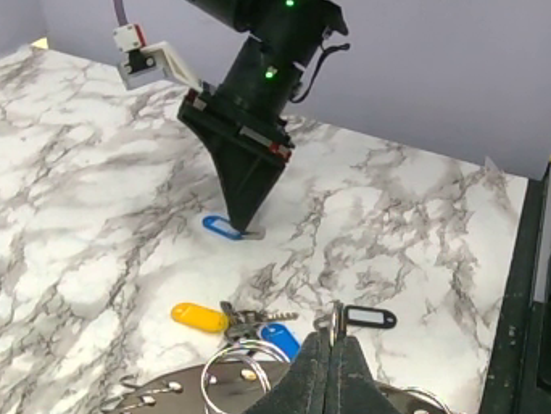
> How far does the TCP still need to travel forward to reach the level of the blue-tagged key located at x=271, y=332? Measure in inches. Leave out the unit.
8.0
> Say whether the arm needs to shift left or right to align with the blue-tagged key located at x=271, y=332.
left
